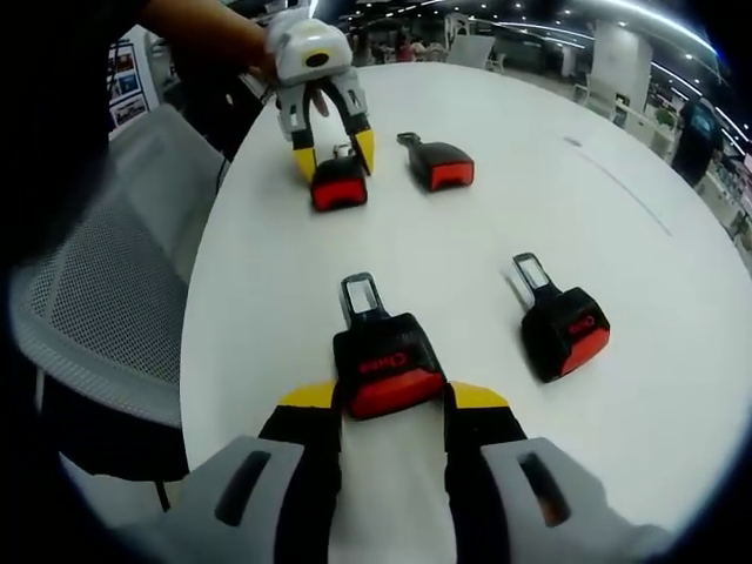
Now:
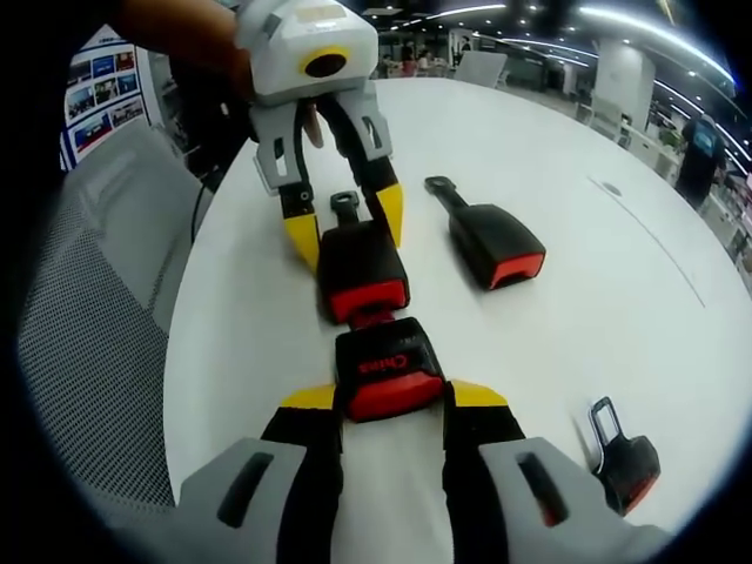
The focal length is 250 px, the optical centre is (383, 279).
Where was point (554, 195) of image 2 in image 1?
[509, 143]
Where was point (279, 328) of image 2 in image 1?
[285, 223]
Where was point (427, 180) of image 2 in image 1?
[399, 135]
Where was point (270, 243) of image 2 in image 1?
[281, 182]
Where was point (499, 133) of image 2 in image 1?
[474, 103]
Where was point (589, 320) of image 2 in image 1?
[522, 214]
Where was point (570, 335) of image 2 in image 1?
[501, 220]
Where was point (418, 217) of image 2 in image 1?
[389, 158]
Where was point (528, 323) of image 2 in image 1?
[463, 211]
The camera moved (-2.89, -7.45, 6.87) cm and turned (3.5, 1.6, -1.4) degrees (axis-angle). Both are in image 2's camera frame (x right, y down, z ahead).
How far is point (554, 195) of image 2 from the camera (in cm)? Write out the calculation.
In image 1: (509, 143)
Lens distortion: too large to triangulate
Depth by eye ~ 24.5 cm
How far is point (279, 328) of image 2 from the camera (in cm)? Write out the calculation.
In image 1: (285, 223)
Lens distortion: too large to triangulate
Depth by eye ~ 15.3 cm
